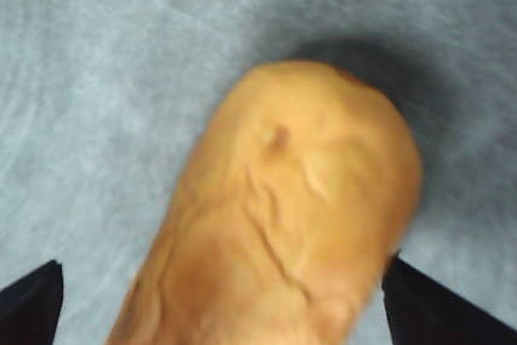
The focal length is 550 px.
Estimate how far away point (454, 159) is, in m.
0.136
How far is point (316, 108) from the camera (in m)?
0.108
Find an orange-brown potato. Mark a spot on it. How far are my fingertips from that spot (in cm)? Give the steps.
Where the fingertips would meet: pixel (226, 276), depth ≈ 12.3 cm
Orange-brown potato: pixel (294, 201), depth ≈ 10.3 cm
Ahead = object depth - fingertip depth = 10.3 - 12.3 = -2.0 cm
Right of the fingertips ≈ 1.3 cm
Down from the fingertips ≈ -1.9 cm
Straight-line distance = sqrt(ahead^2 + right^2 + down^2) = sqrt((-2.0)^2 + 1.3^2 + (-1.9)^2) = 3.0 cm
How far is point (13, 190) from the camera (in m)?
0.169
